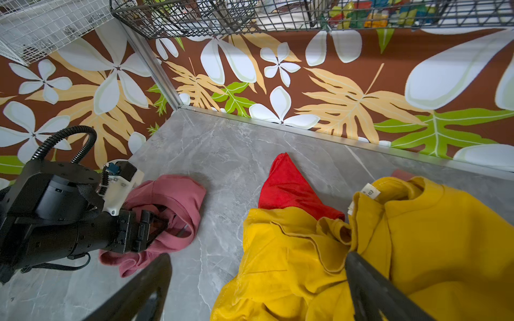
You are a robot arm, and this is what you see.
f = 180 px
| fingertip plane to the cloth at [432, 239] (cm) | 6.0 |
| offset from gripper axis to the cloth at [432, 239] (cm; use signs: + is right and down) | (+17.3, +5.5) |
